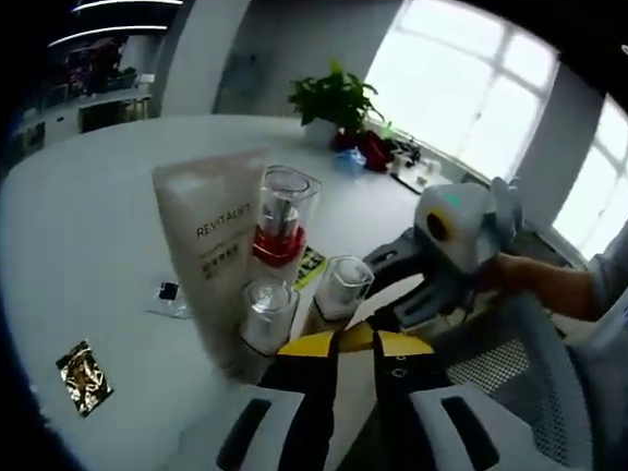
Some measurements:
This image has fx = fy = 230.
Q: Which is nearer in depth, pixel (176,113) or pixel (450,266)?
A: Pixel (450,266).
Q: Checking: how far is pixel (521,305) from my camera right now?
A: 13.5 cm.
Q: From the camera's point of view, is pixel (354,410) or pixel (510,75) farther away?
A: Pixel (510,75).
Q: Could you estimate how far pixel (268,220) is from the camera?
A: 13.3 cm.
Q: camera to pixel (226,89) distance pls
A: 254.6 cm.
Q: What's the length of the vector from pixel (176,113) to pixel (521,305)?
A: 297.4 cm.
